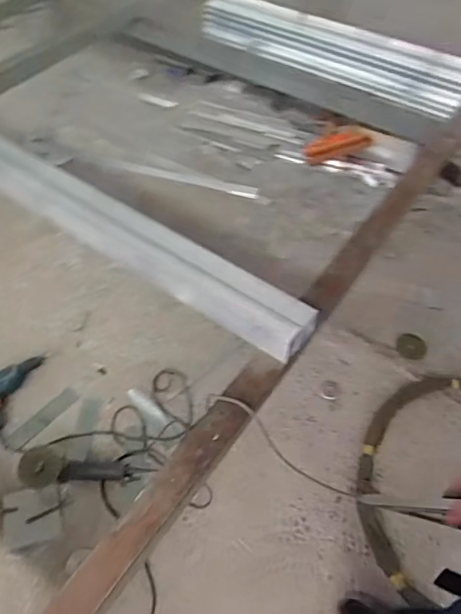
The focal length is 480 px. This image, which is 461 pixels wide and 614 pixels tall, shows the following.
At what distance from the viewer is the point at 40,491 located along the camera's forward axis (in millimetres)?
1391

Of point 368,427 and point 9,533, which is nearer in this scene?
point 9,533

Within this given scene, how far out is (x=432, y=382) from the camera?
163.0cm

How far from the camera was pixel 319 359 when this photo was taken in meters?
1.69

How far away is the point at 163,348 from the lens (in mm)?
1787

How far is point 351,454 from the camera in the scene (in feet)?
5.00

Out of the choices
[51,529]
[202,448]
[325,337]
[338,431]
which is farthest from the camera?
[325,337]

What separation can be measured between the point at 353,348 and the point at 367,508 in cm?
55.6

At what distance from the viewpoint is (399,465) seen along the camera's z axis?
1.46 m

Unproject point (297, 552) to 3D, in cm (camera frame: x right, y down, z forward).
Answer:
(18.5, 68.4, 133.8)

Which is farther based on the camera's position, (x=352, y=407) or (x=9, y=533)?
(x=352, y=407)

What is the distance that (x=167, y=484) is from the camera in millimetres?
1009

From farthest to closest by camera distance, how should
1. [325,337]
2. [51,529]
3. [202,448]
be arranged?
[325,337]
[51,529]
[202,448]

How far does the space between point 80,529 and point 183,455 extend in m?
0.53

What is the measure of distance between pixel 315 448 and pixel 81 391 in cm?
80.6

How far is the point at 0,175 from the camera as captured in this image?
62.09 inches

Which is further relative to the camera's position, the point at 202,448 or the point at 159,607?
the point at 159,607

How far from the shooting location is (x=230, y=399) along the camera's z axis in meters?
1.13

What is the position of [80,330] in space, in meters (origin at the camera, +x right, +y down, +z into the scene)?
(-0.547, 0.086, 1.761)

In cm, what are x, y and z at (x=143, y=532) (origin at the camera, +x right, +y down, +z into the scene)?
(-17.4, 45.3, 96.8)

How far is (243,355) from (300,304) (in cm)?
54.2

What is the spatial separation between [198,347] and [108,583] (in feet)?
3.23

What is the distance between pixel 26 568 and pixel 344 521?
876 millimetres
